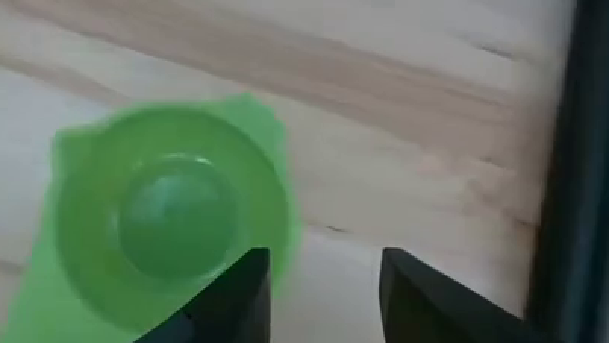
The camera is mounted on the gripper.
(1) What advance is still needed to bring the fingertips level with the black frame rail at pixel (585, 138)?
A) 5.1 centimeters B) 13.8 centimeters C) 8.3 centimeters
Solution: C
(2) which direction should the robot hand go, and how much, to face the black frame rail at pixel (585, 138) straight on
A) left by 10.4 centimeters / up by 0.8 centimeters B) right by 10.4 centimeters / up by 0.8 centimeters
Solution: B
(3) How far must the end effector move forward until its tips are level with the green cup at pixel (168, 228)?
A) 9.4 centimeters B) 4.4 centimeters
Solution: B
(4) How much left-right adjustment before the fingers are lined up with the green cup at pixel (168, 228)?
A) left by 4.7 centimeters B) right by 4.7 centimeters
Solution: A
